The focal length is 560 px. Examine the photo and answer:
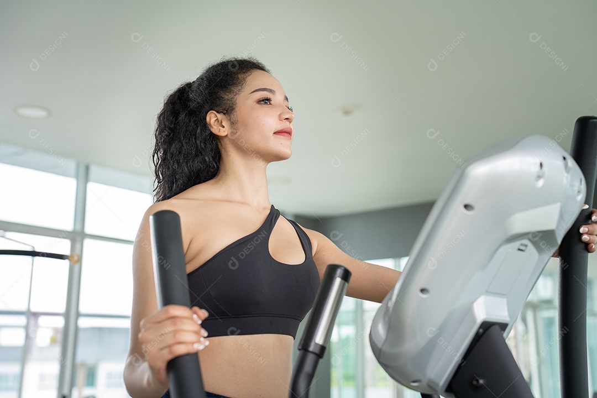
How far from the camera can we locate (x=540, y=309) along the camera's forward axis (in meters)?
7.25

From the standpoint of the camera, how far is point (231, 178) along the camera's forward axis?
1320 millimetres

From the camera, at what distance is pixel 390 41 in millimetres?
3354

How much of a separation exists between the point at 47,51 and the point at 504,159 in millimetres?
3572

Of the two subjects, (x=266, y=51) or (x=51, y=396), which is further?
(x=51, y=396)

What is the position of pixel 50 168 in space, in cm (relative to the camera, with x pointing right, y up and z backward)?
(-246, 30, -556)

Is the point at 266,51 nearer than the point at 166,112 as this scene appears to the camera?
No

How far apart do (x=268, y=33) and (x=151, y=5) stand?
2.25 feet

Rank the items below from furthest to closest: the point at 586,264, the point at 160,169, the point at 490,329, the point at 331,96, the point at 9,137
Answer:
1. the point at 9,137
2. the point at 331,96
3. the point at 160,169
4. the point at 586,264
5. the point at 490,329

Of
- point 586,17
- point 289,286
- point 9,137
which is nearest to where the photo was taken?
point 289,286

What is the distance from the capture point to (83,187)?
5.80 m

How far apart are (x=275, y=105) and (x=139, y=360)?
739 millimetres

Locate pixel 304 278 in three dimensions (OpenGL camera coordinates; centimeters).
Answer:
(1, -16, -117)

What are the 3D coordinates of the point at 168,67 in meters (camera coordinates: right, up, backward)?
(-0.86, 0.87, -3.71)

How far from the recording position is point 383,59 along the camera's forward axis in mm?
3598

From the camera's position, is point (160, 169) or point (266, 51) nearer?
point (160, 169)

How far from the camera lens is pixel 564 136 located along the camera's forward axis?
496 centimetres

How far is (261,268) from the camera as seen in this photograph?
108 cm

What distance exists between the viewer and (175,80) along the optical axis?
3895mm

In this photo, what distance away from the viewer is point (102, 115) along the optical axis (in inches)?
176

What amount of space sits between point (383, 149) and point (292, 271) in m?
4.23

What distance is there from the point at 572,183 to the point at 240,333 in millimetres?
679

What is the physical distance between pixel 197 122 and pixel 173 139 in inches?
3.6
